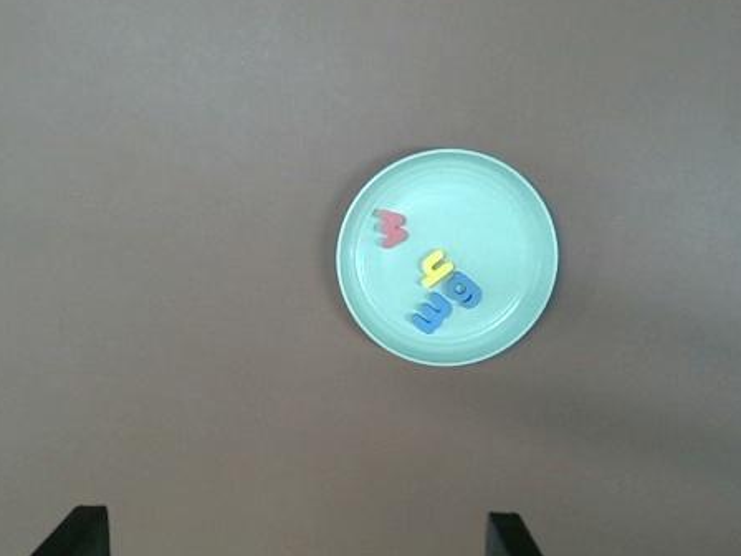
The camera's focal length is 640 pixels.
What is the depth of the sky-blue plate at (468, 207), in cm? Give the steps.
True span ≈ 19.8 cm
Opposite edges: (338, 257), (556, 257)
Span in the image = 556 - 338 = 218 px
Depth = focal length · true span / span in the image = 640 · 19.8 / 218 = 58.1 cm
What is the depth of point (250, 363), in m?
0.65
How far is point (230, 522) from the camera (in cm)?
68.6
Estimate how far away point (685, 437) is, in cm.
62.4
